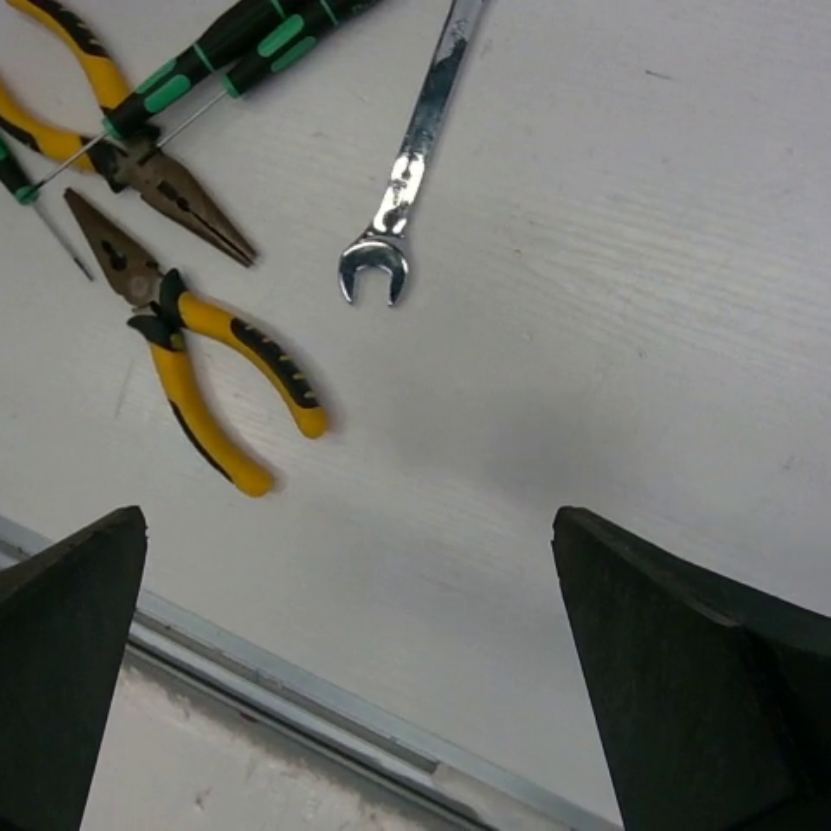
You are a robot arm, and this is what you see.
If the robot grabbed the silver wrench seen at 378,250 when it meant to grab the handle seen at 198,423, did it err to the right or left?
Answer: Right
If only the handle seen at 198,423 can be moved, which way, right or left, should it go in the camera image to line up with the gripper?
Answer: Right
